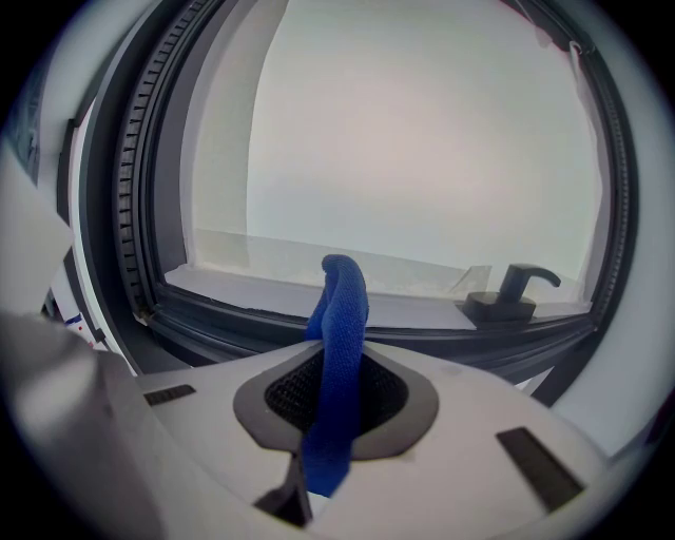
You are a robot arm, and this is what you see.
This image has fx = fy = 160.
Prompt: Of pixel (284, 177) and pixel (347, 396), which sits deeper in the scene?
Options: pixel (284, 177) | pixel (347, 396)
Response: pixel (284, 177)

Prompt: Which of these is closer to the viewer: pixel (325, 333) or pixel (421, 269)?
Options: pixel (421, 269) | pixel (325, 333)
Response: pixel (325, 333)

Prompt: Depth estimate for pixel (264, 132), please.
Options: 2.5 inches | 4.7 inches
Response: 4.7 inches

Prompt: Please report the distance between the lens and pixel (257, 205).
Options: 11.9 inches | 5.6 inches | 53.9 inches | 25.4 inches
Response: 5.6 inches

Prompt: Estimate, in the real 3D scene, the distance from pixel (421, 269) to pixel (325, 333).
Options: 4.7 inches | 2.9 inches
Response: 4.7 inches

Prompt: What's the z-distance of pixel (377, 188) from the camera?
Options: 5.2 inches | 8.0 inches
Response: 5.2 inches

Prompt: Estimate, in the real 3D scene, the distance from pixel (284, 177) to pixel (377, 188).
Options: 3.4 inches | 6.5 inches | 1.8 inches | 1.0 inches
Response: 3.4 inches

